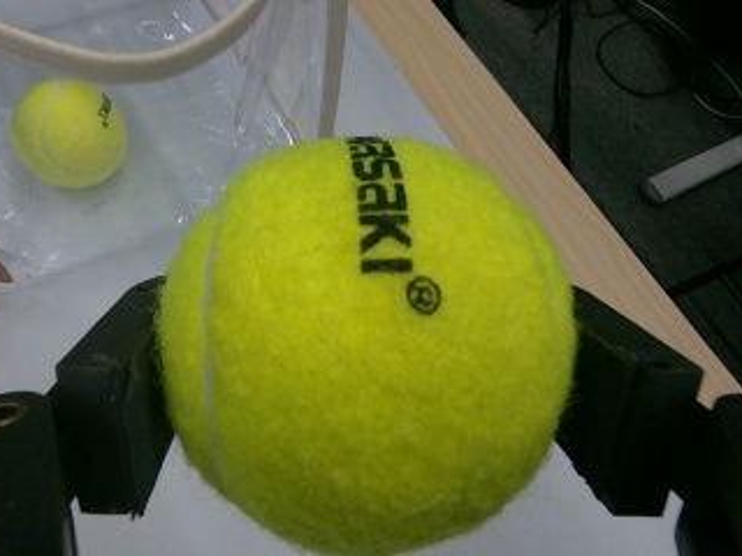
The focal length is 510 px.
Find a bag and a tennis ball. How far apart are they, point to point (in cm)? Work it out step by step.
Bag: at (26, 225), depth ≈ 32.8 cm
Tennis ball: at (367, 330), depth ≈ 6.1 cm
Offset across the image ≈ 19.6 cm
Depth offset = 32.8 - 6.1 = 26.7 cm
Total distance = sqrt(offset across the image^2 + depth offset^2) = sqrt(19.6^2 + 26.7^2) = 33.1 cm
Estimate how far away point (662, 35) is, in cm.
148.0
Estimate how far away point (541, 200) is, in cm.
41.3
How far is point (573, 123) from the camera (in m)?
1.309
